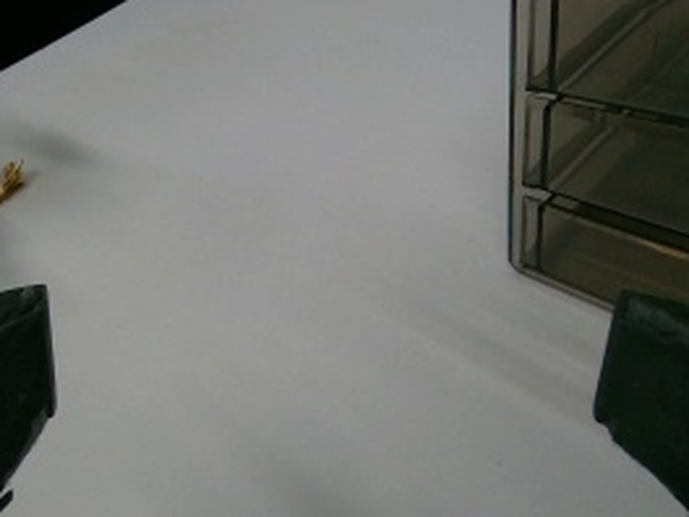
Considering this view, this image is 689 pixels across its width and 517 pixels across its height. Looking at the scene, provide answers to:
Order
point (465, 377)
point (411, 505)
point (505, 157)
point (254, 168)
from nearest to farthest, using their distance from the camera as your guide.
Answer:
point (411, 505)
point (465, 377)
point (505, 157)
point (254, 168)

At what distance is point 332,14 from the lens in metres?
0.40

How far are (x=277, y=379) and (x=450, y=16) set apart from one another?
0.26 meters

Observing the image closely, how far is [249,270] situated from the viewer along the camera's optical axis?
0.776ft

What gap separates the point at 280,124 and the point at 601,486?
0.755ft

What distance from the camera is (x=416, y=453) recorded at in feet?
0.55

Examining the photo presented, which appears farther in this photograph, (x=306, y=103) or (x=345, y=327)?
(x=306, y=103)

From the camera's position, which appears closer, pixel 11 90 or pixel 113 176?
pixel 113 176

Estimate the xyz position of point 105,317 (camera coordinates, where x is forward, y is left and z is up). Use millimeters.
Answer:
(234, 103, -25)

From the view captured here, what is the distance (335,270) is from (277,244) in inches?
1.28

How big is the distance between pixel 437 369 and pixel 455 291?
0.03m

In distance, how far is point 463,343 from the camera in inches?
7.59

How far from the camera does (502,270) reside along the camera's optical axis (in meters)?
0.21

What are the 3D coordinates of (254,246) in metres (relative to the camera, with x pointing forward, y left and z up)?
(0.247, 0.040, 0.005)

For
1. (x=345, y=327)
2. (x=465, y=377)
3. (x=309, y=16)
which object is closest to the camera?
(x=465, y=377)

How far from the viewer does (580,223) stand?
7.04 inches

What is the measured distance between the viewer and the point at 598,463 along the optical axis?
6.27 inches

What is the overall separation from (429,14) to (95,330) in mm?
279

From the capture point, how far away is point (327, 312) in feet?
0.70

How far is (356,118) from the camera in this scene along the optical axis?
11.85 inches

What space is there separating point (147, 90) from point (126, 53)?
0.276 feet

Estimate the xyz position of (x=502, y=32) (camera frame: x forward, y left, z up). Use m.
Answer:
(0.330, -0.086, 0.126)

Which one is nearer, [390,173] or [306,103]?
[390,173]
